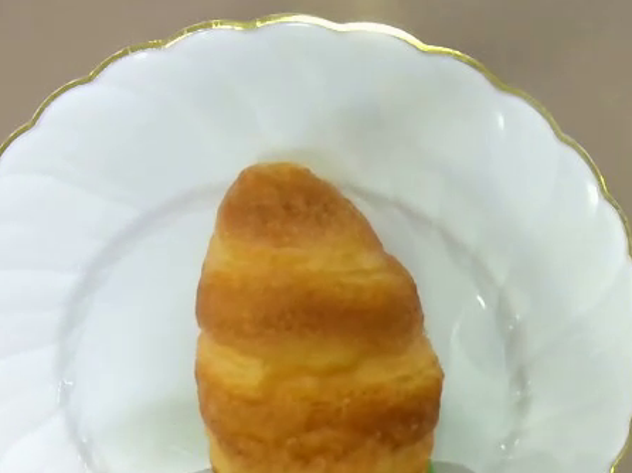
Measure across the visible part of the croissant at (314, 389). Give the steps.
Actual span ≈ 5.0 cm
Edges: (197, 389), (441, 389)
Span in the image = 441 − 197 = 244 px
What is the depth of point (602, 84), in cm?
11.4
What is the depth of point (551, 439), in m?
0.146
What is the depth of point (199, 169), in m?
0.118
